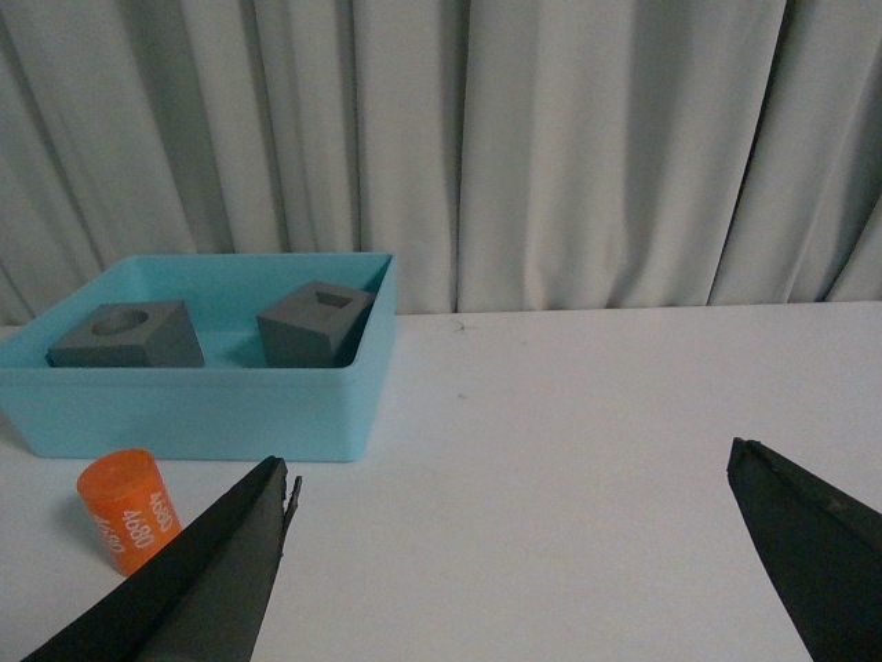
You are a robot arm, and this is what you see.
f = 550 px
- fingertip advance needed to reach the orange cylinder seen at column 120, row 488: 17.6 centimetres
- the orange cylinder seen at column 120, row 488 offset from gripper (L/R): left by 21.4 centimetres
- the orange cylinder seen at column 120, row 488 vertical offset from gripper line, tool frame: down by 18.8 centimetres
